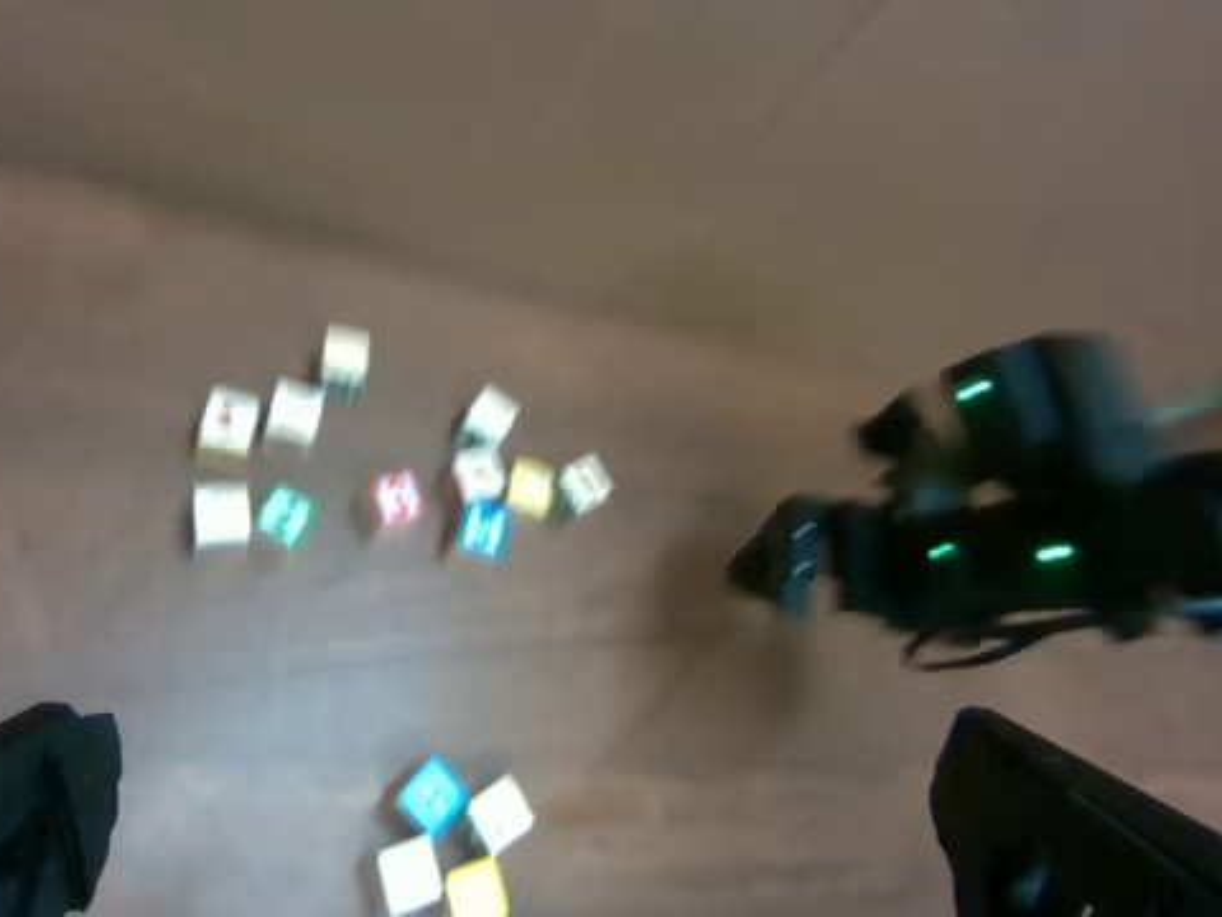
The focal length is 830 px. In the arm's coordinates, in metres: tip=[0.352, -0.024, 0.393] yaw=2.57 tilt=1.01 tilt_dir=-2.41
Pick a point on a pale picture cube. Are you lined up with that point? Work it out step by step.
Pale picture cube: pixel (408, 867)
Where the gripper would land if it went straight down: (179, 871)
Offset right in the picture ≈ 0.112 m
Offset up in the picture ≈ 0.005 m
Picture right, in the arm's axes = (cos(yaw), sin(yaw)) = (cos(2.57), sin(2.57)) = (-0.841, 0.541)
Picture up, in the arm's axes = (-sin(yaw), cos(yaw)) = (-0.541, -0.841)
Move = offset right × picture right + offset up × picture up = 0.112 × (-0.841, 0.541) + 0.005 × (-0.541, -0.841) = (-0.097, 0.056) m
Goal = tip + move = (0.352, -0.024) + (-0.097, 0.056) = (0.255, 0.032) m
Length of the move = √((-0.097)² + 0.056²) = 0.112 m
Lined up (within 0.02 m)? 0.112 ≥ 0.02, so no
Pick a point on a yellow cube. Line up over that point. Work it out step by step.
Yellow cube: pixel (467, 880)
Where the gripper would land if it went straight down: (179, 871)
Offset right in the picture ≈ 0.145 m
Offset up in the picture ≈ 0.000 m
Picture right, in the arm's axes = (cos(yaw), sin(yaw)) = (cos(2.57), sin(2.57)) = (-0.841, 0.541)
Picture up, in the arm's axes = (-sin(yaw), cos(yaw)) = (-0.541, -0.841)
Move = offset right × picture right + offset up × picture up = 0.145 × (-0.841, 0.541) + 0.000 × (-0.541, -0.841) = (-0.122, 0.078) m
Goal = tip + move = (0.352, -0.024) + (-0.122, 0.078) = (0.230, 0.054) m
Length of the move = √((-0.122)² + 0.078²) = 0.145 m
Lined up before the move (within 0.02 m)? 0.145 ≥ 0.02, so no
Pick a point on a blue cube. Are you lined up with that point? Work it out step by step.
Blue cube: pixel (431, 801)
Where the gripper would land if it went straight down: (179, 871)
Offset right in the picture ≈ 0.123 m
Offset up in the picture ≈ 0.038 m
Picture right, in the arm's axes = (cos(yaw), sin(yaw)) = (cos(2.57), sin(2.57)) = (-0.841, 0.541)
Picture up, in the arm's axes = (-sin(yaw), cos(yaw)) = (-0.541, -0.841)
Move = offset right × picture right + offset up × picture up = 0.123 × (-0.841, 0.541) + 0.038 × (-0.541, -0.841) = (-0.124, 0.035) m
Goal = tip + move = (0.352, -0.024) + (-0.124, 0.035) = (0.228, 0.011) m
Length of the move = √((-0.124)² + 0.035²) = 0.129 m
Lined up (within 0.02 m)? 0.129 ≥ 0.02, so no
